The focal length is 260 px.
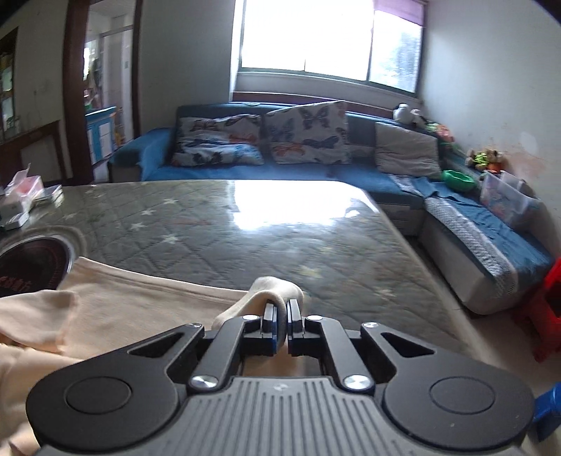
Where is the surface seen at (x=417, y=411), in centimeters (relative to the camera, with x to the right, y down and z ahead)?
(2.9, 3.6, 4.1)

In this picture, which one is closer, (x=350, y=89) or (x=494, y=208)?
(x=494, y=208)

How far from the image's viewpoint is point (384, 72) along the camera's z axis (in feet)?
7.576

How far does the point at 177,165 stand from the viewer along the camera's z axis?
60.08 inches

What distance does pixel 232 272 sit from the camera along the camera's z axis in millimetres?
295

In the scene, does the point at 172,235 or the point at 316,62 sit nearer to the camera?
the point at 172,235

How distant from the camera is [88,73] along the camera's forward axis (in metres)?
2.268

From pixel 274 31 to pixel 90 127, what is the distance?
7.504ft

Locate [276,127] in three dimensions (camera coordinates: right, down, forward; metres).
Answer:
(-0.031, -0.826, 1.733)

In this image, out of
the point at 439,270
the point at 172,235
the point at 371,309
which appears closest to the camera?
the point at 371,309

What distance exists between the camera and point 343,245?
0.355 m

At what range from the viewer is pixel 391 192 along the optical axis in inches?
57.15

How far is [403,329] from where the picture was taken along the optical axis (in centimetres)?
23.5

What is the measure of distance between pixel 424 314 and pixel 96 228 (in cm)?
48.2

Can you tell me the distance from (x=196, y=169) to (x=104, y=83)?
3.268m

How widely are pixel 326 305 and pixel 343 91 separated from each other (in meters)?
2.687

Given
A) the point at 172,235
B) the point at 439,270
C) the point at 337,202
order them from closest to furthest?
1. the point at 172,235
2. the point at 337,202
3. the point at 439,270

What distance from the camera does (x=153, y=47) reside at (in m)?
1.435

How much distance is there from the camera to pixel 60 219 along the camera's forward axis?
360 millimetres

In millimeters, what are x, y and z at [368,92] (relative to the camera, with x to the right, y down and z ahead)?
(933, -1597, 2326)

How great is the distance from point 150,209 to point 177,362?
0.400 metres

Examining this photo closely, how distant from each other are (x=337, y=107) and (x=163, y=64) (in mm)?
1412

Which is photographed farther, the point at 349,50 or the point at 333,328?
the point at 349,50
